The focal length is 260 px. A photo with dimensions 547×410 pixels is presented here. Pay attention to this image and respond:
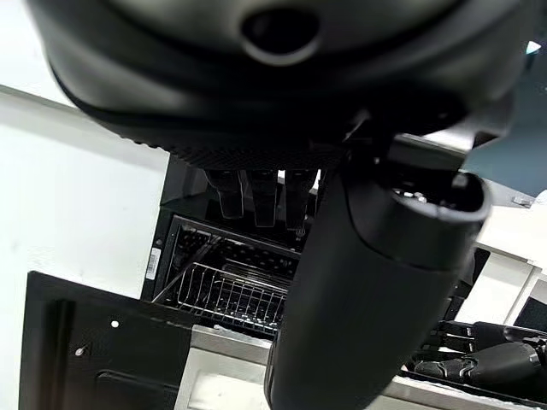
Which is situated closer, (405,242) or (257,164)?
(405,242)

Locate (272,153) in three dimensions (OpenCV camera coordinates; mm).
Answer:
(-4, -18, 74)

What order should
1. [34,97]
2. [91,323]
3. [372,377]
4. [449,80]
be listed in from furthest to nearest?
[34,97] → [91,323] → [372,377] → [449,80]

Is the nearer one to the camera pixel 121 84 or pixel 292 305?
pixel 121 84

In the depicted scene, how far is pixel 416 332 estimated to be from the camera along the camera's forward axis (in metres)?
0.074

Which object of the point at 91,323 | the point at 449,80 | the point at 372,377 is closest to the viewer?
the point at 449,80

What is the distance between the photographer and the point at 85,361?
0.805ft

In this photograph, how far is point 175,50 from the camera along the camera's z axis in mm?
49

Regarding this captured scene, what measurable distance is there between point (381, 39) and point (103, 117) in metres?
0.063

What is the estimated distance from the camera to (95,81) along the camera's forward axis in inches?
2.13

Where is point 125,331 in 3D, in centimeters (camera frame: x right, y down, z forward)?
(-14.7, 10.7, 23.6)

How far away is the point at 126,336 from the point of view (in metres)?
0.238

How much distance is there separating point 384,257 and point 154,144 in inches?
2.67

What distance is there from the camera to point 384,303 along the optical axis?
7.0 centimetres

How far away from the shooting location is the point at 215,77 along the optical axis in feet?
0.172

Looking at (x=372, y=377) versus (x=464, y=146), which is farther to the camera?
(x=372, y=377)

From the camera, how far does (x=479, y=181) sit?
6.6cm

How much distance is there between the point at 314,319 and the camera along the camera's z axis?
0.080m

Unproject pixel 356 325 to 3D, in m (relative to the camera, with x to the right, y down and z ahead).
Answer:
(0.020, 0.032, 0.074)

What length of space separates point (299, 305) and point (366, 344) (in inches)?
0.90

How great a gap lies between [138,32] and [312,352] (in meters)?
0.092

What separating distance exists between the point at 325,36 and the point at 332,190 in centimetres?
3.5

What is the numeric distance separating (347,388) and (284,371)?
0.024 metres
